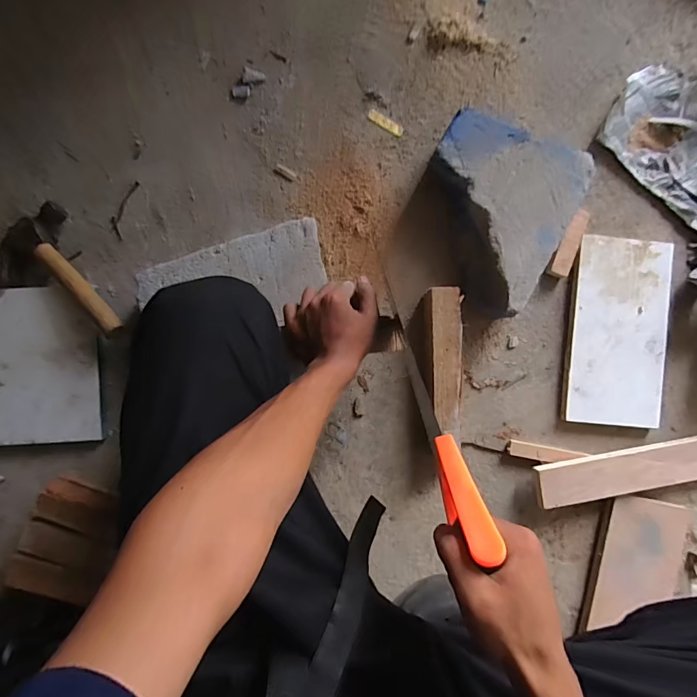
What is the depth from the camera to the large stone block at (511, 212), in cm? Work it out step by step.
Edge pixels: (581, 149), (489, 315)
Actual size across the view ≈ 26.3 cm
Apparent size = √((581 − 489)² + (315 − 149)²) = 190 px
Focal length ≈ 410 px
Distance = focal length × actual size ÷ apparent size = 410 × 26.3 ÷ 190 = 56.8 cm
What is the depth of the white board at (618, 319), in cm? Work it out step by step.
Edge pixels: (624, 237), (608, 426)
Actual size across the view ≈ 27.7 cm
Apparent size = √((624 − 608)² + (426 − 237)²) = 190 px
Distance = focal length × actual size ÷ apparent size = 410 × 27.7 ÷ 190 = 59.8 cm
